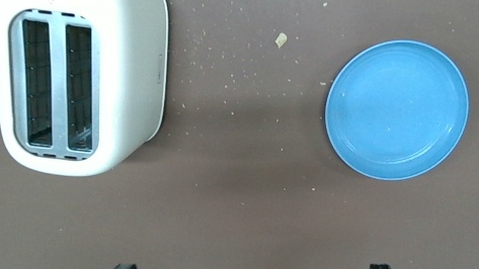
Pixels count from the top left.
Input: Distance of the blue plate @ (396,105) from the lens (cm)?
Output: 55.5 cm
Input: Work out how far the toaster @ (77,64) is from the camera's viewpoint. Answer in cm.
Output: 40.1 cm
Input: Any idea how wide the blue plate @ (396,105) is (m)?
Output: 0.199 m
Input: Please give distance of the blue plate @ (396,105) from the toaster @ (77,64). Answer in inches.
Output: 16.0 in
